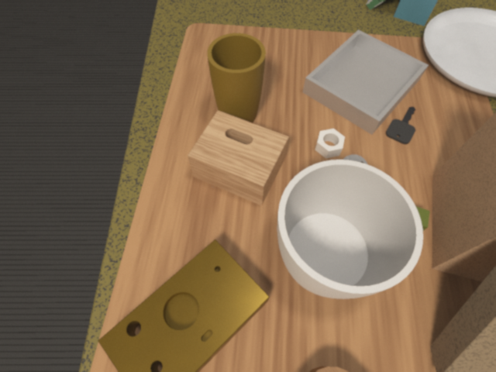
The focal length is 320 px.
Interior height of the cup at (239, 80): 7.4 cm
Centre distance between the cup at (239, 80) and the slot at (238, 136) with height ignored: 6.2 cm
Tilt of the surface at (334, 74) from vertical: 90 deg
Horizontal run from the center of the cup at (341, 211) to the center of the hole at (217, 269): 9.7 cm
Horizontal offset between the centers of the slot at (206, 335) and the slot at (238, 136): 16.8 cm
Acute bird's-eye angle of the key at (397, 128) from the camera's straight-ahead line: 32 deg
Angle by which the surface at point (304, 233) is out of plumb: 90 deg
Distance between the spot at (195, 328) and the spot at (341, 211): 15.9 cm
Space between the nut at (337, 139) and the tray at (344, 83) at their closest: 3.2 cm
